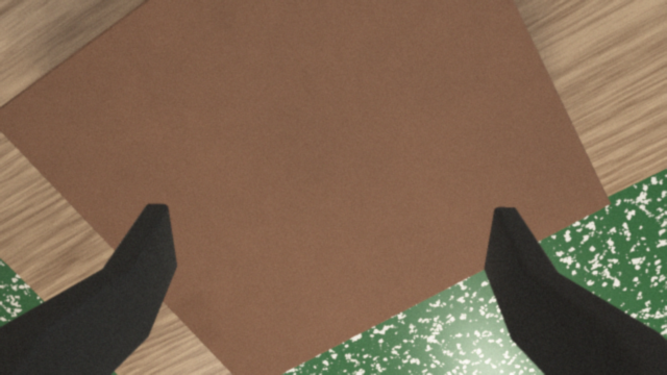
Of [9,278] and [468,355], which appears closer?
[9,278]

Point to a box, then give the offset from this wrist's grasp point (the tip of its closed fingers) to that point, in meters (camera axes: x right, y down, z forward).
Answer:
[307, 156], offset (-0.008, -0.026, 0.040)

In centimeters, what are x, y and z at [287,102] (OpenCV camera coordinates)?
(-1.6, -2.9, 19.2)

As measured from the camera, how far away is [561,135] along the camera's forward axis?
200mm

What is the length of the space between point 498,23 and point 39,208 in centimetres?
21.7

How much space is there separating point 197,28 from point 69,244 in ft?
0.481

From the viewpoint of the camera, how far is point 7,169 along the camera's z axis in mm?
255

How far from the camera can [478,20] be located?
0.182 meters

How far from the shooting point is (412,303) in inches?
9.03

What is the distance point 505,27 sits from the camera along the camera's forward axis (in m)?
0.183

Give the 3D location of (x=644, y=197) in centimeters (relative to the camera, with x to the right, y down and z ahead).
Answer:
(14.8, 0.5, 26.9)

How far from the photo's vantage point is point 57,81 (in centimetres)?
18.8

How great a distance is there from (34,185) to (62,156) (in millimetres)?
73

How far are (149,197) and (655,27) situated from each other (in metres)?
0.215

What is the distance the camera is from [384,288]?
226 mm

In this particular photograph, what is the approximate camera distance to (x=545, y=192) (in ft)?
0.686

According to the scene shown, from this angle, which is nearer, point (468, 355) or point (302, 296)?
point (302, 296)

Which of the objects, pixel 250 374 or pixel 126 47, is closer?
pixel 126 47
